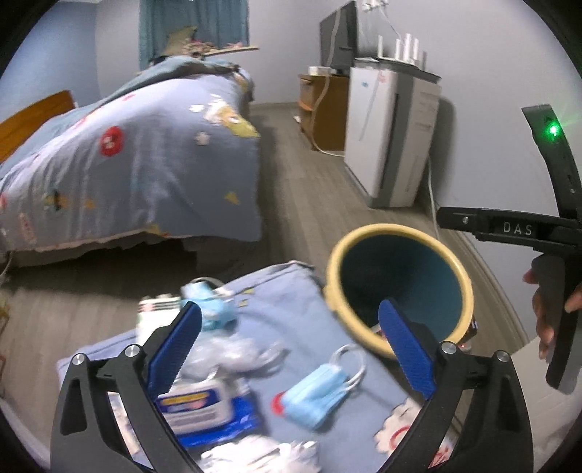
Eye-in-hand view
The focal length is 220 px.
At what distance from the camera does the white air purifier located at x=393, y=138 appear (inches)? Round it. 27
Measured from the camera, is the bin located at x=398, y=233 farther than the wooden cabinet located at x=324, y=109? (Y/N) N
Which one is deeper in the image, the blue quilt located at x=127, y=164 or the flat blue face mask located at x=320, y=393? blue quilt
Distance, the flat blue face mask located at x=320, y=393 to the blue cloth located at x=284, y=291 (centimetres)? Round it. 16
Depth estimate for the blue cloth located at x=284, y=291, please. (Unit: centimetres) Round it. 33
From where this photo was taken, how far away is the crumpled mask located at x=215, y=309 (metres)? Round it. 0.27
